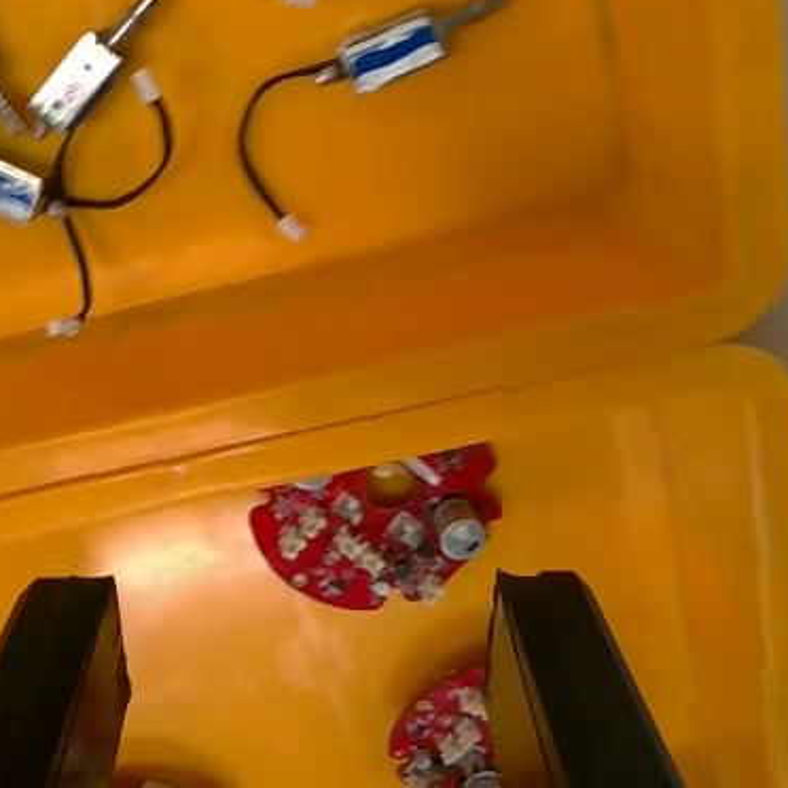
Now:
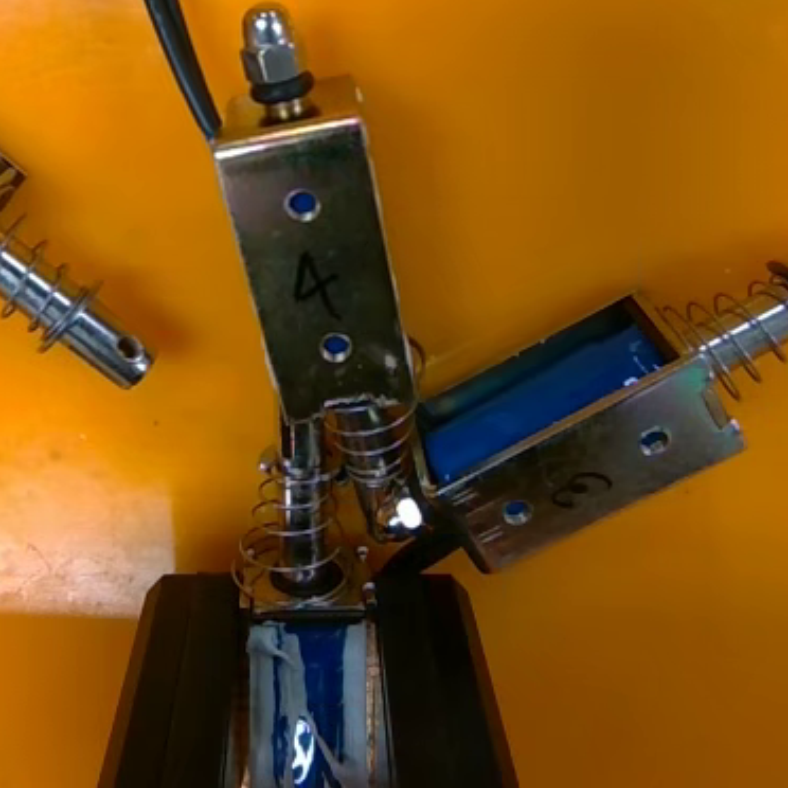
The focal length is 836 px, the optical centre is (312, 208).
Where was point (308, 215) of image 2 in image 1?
out of view
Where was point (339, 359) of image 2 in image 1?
out of view
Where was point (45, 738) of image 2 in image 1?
out of view
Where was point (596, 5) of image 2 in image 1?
out of view
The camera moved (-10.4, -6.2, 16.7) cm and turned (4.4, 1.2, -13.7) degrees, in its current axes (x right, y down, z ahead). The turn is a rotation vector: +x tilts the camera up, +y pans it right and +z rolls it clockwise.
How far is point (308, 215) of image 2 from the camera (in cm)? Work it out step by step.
In image 1: out of view, so can't triangulate
Estimated depth ~ 7.5 cm
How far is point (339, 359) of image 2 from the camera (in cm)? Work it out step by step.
In image 1: out of view, so can't triangulate
Estimated depth ~ 8.0 cm
